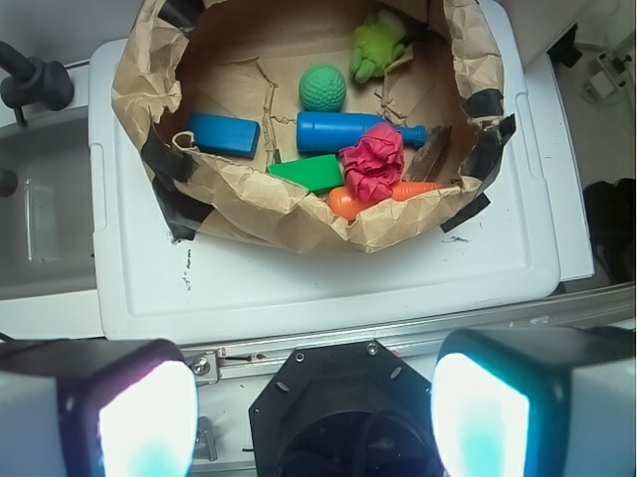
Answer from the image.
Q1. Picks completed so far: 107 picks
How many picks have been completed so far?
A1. 107 picks have been completed so far.

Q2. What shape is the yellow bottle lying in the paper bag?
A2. The bottle is blue, not yellow.

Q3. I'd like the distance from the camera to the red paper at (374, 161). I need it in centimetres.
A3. 23.5

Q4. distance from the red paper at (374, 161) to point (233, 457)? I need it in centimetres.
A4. 26.3

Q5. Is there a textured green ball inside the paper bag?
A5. Yes, a textured green ball is in the bag.

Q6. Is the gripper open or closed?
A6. Open.

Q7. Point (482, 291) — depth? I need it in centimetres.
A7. 26.9

